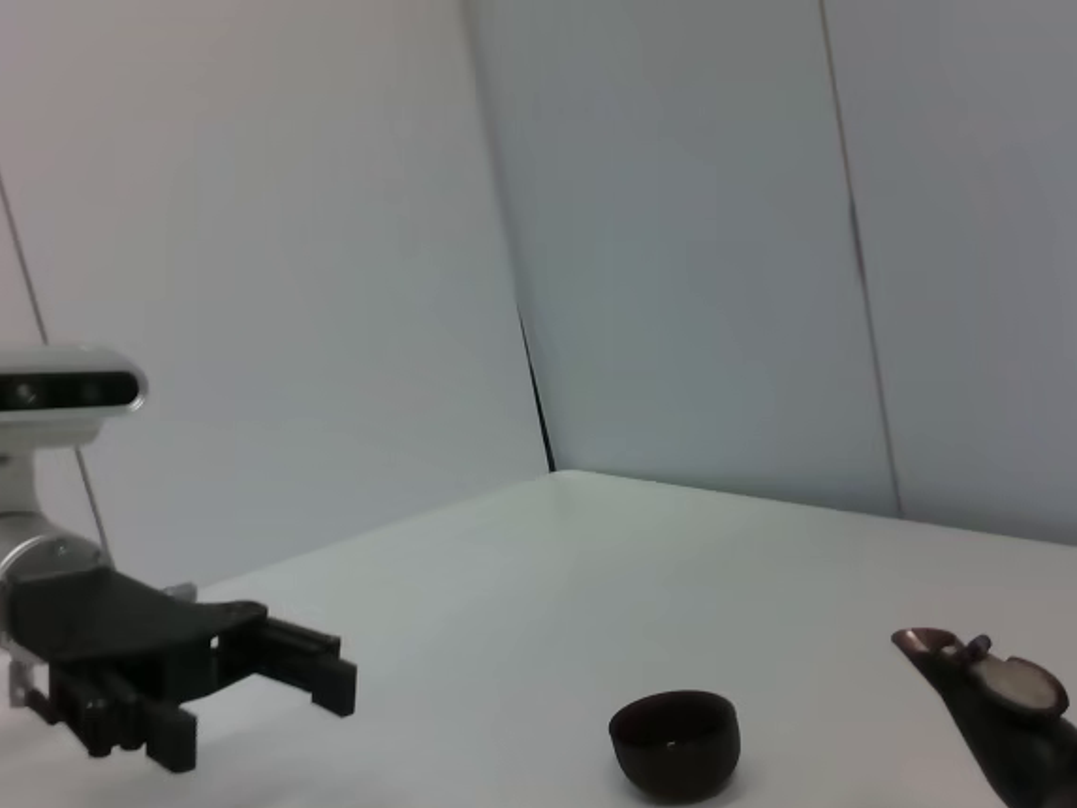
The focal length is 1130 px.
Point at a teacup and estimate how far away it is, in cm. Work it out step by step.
Location: (677, 739)
Opposite edges: (615, 754), (739, 740)
Span in the image = sqrt((739 - 615)^2 + (754 - 740)^2) = 125 px
Physical span: about 4.9 cm
Depth = focal length * physical span / span in the image = 1130 * 4.9 / 125 = 44.3 cm
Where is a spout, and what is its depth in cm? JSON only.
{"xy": [938, 652], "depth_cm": 29.9}
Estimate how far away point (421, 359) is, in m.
0.995
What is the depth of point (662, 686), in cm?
56.2
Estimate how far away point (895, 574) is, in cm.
64.6
